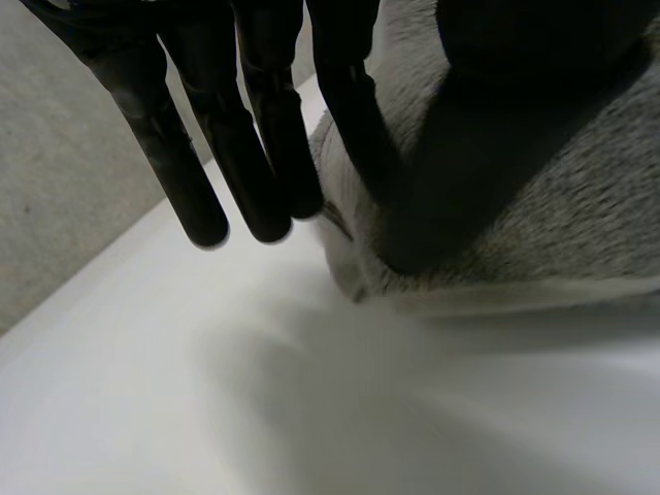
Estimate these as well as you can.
camera range to the surface at (55, 108) = 21.0 inches
lens-to-surface at (546, 453) distance = 5.5 inches
the surface at (51, 472) depth = 9.8 inches
camera proximity the surface at (38, 373) vs the surface at (42, 323) = The surface at (38, 373)
distant one of the surface at (30, 381), the surface at (117, 287) = The surface at (117, 287)
